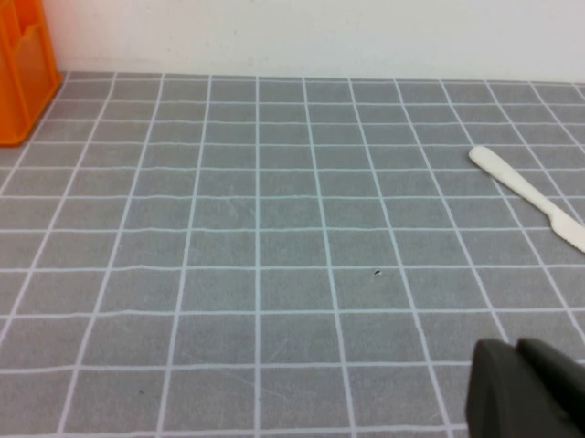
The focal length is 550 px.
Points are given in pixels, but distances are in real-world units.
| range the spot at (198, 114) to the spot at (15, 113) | 158 millimeters |
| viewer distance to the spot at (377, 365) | 331 millimeters |
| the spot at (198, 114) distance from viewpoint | 537 millimeters |
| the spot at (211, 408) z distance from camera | 302 millimeters |
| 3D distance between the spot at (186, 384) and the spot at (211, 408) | 21 millimeters |
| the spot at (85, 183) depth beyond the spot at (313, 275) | 63 millimeters |
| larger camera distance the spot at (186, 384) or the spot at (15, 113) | the spot at (15, 113) |
